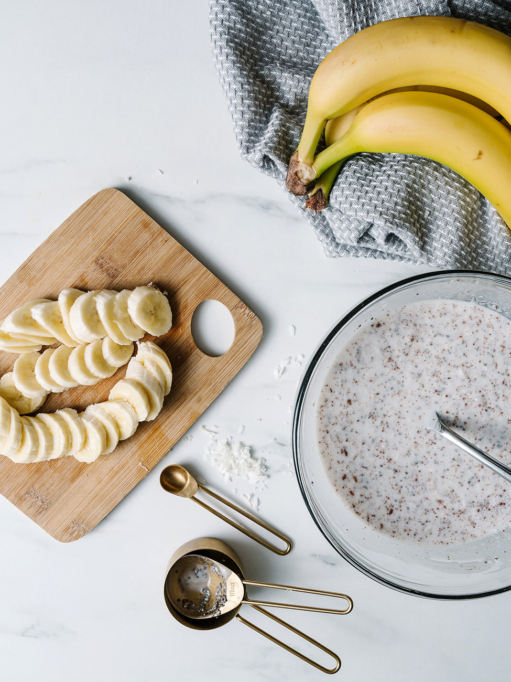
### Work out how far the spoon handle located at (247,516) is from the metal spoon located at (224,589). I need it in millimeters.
About 53 millimeters.

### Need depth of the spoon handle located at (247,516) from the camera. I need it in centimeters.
About 43.9 centimeters.

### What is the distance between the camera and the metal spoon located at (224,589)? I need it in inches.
About 17.4 inches.

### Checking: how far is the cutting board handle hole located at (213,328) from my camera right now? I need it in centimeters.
About 44.8 centimeters.

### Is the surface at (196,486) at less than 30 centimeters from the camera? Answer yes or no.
No.

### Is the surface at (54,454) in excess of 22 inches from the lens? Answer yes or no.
No.

